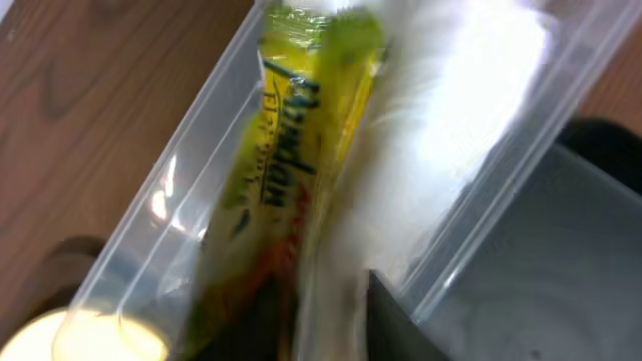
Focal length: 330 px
Tell me the distance from the viewpoint to the spot at (47,220). I need it in cm. Just the number. 27.3
Tell me the distance from the viewpoint to the spot at (537,115). I need it in cm. Just the number. 21.4
Tell me the distance from the viewpoint to the spot at (207,51). I need it in cm. Just the number. 25.6
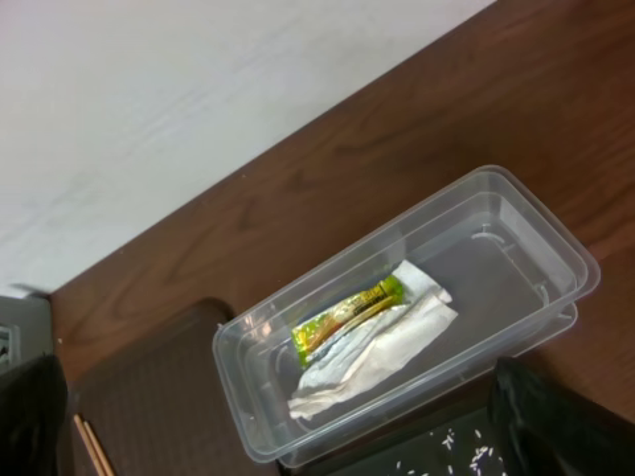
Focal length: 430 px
Tell me the distance from the viewpoint to the spot at (21,150). I need it in cm. Just the number. 47.3
Tell me the distance from the viewpoint to the spot at (80,119). I need it in cm. Just the number. 47.4
Tell me the distance from the viewpoint to the spot at (617,406). I need it in cm. Just the number. 37.9
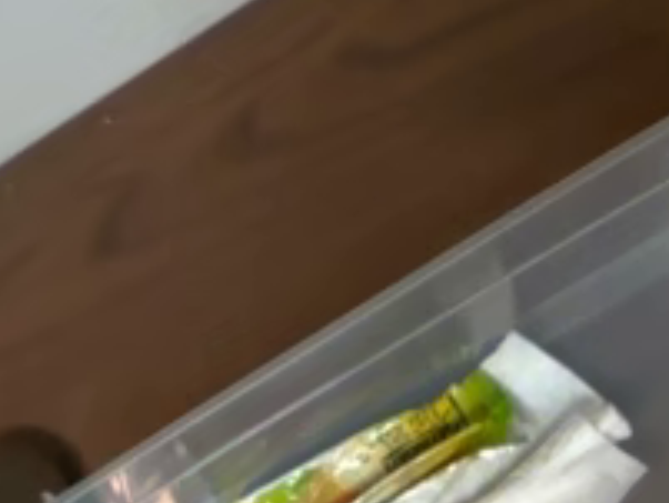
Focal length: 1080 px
Tell me the distance from the viewpoint to the spot at (277,344). I need it in cm. Just the number. 52.7
Tell me the distance from the viewpoint to the spot at (231,368). I need it in cm. Just the number. 53.0
Tell me the distance from the viewpoint to the spot at (234,38). I need it in cm. Just the number. 61.6
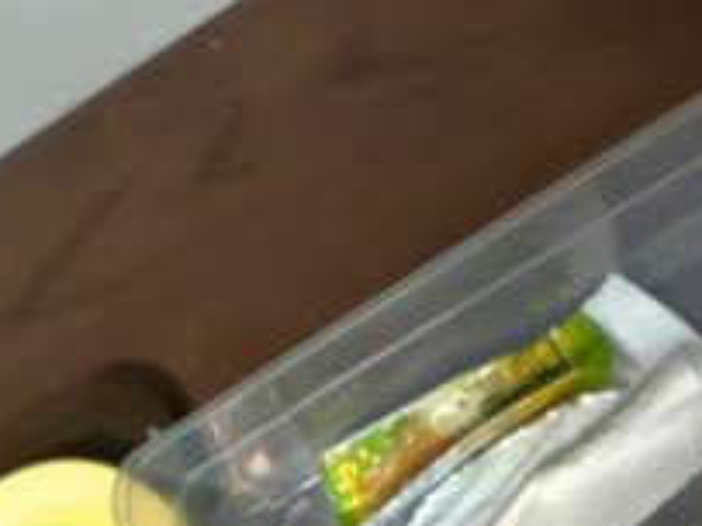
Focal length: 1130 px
Tell me the distance from the viewpoint to the spot at (8,247). I need it in cm. Just the number. 63.4
Tell me the distance from the viewpoint to the spot at (178,316). I need it in cm. Just the number. 57.0
Tell me the distance from the viewpoint to the spot at (603,119). I need it in cm. Just the number. 51.3
